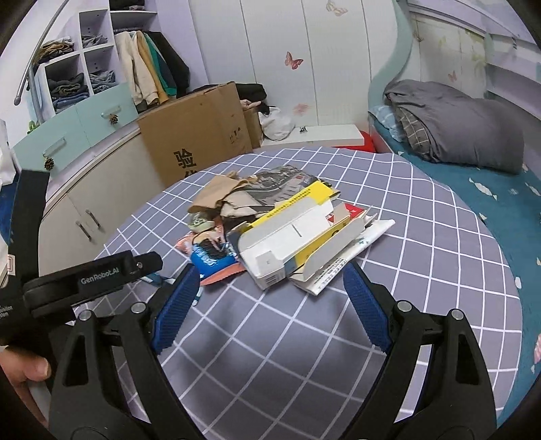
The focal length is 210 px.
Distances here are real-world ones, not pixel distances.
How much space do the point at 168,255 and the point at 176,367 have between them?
0.134 m

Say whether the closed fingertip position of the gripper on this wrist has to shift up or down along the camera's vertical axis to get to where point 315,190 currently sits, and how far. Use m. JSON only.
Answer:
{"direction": "up", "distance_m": 0.052}

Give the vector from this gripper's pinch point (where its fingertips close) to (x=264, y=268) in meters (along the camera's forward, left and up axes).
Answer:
(0.007, 0.006, -0.003)

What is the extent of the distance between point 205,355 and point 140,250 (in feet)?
0.582

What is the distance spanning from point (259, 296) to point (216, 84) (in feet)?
4.929

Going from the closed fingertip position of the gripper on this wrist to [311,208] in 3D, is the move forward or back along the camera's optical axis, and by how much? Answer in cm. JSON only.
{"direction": "forward", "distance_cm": 2.9}

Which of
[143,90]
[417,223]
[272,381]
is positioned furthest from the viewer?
[143,90]

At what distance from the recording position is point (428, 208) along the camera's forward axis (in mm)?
195

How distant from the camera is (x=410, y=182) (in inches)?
9.28

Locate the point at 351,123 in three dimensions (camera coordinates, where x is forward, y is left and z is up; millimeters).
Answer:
(1329, -573, 611)

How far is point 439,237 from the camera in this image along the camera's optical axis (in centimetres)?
16.2

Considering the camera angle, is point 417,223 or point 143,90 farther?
point 143,90

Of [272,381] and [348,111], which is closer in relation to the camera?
[272,381]

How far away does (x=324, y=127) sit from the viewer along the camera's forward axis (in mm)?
1330

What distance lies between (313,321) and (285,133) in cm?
127.3

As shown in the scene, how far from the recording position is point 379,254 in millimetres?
171

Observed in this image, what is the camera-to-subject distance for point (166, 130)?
82.3 cm

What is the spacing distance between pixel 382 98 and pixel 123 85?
1.582 m

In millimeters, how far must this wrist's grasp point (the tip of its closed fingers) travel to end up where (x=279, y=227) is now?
30

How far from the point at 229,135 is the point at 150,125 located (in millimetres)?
395

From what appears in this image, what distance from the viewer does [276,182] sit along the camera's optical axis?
10.51 inches

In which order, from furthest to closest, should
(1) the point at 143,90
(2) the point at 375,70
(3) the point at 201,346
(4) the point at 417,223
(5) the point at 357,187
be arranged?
1. (2) the point at 375,70
2. (1) the point at 143,90
3. (5) the point at 357,187
4. (4) the point at 417,223
5. (3) the point at 201,346

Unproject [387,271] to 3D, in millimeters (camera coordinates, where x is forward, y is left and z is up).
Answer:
(154, -101, -54)

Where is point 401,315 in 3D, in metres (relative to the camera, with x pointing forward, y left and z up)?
(0.062, -0.051, -0.042)

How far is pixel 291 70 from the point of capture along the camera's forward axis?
1.168 m

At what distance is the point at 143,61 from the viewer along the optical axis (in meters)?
0.782

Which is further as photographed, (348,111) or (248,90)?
(348,111)
